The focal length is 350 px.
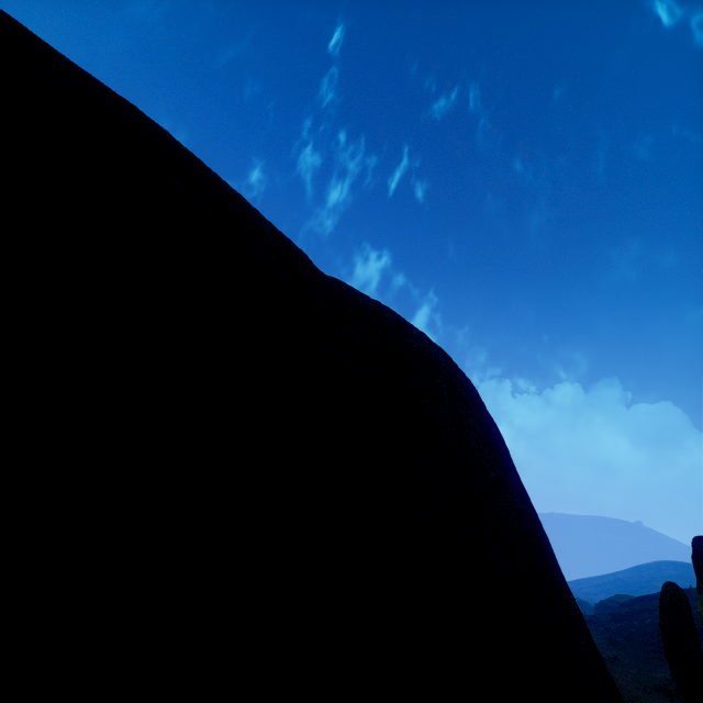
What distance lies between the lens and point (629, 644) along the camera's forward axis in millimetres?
21969

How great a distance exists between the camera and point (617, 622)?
26.2 meters

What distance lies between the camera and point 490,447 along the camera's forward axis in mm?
3221

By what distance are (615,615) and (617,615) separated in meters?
0.25

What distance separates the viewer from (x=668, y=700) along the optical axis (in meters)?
11.8

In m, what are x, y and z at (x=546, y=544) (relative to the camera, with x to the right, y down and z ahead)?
(1.72, 1.70, 3.11)

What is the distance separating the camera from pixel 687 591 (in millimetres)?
28938

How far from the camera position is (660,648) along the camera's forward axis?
20234mm

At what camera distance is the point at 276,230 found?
7.25 ft

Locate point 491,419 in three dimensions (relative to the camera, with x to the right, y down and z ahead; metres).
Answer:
(1.51, 0.73, 3.79)

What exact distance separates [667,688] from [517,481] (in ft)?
57.8

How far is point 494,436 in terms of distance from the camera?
3.51m

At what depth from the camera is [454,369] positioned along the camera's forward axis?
4.02 meters

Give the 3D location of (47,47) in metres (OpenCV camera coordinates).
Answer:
(-1.30, -1.30, 1.50)
